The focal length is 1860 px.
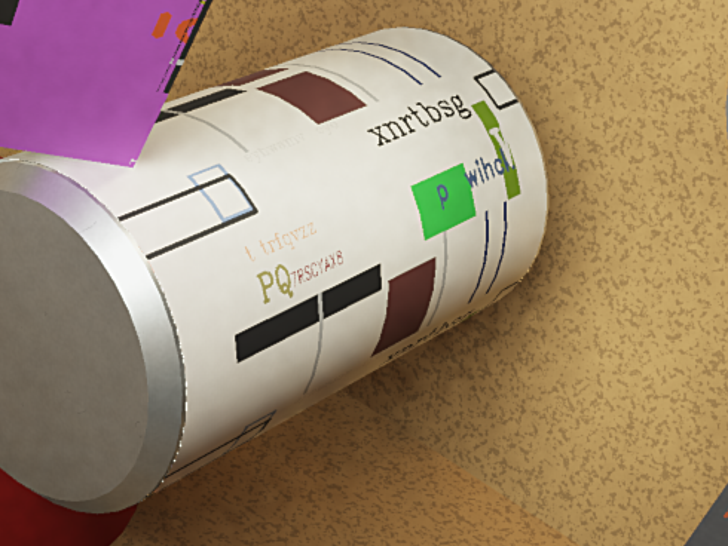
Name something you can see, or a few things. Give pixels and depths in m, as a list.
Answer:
- can [228, 263]: 0.319 m

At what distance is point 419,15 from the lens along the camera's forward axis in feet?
1.464

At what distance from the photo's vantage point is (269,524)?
0.430 metres

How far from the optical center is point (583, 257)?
435 millimetres

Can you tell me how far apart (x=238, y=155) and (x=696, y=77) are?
12.1cm

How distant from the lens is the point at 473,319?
0.458 metres

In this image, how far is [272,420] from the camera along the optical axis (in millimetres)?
345

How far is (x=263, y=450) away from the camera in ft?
1.497

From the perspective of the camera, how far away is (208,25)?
0.488 meters

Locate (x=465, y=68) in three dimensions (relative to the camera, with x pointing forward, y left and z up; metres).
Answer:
(0.387, -0.021, 0.043)

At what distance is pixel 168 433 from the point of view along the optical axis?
0.314 m

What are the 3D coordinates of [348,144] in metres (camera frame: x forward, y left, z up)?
(0.351, 0.003, 0.024)
